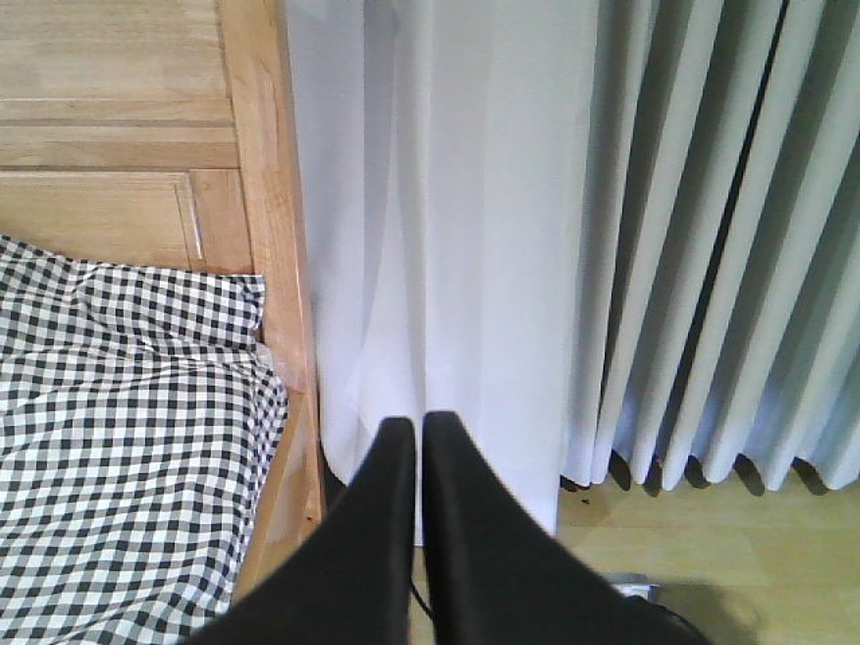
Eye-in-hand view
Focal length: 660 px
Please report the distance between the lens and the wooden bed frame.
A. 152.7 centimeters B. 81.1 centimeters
B
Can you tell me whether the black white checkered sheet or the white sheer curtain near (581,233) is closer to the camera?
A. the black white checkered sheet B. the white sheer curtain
A
